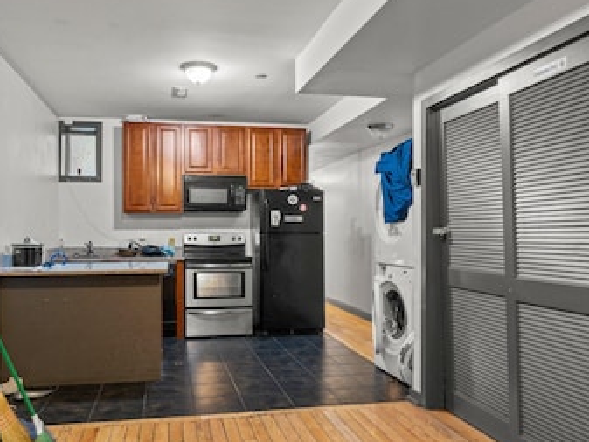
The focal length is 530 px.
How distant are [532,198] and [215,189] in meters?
4.18

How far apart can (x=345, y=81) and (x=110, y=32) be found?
5.68ft

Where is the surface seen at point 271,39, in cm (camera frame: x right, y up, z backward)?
(-17, 132, -392)

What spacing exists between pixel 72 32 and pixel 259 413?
2901 mm

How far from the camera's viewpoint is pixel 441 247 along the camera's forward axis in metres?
3.53

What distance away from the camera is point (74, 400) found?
3.61 m

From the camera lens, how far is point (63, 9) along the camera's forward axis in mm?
3329

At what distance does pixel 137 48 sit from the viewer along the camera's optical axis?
158 inches

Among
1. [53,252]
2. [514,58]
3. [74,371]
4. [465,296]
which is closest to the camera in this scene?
[514,58]

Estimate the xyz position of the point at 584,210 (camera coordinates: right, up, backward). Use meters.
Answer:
(1.26, 0.04, -2.38)

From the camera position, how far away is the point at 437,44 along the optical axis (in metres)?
3.25

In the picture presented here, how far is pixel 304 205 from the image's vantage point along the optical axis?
6.14 m

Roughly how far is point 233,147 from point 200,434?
4.03m

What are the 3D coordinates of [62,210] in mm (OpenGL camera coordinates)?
(-2743, 118, -6153)

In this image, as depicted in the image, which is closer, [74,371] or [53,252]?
[74,371]

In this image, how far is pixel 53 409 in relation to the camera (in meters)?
3.42

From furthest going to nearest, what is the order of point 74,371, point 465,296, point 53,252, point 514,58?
point 53,252
point 74,371
point 465,296
point 514,58

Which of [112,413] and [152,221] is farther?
[152,221]

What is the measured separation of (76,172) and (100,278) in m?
2.67

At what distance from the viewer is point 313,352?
5.16 meters

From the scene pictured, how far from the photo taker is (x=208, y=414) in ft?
11.0

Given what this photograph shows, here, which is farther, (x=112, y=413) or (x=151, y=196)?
(x=151, y=196)

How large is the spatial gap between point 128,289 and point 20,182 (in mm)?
1510
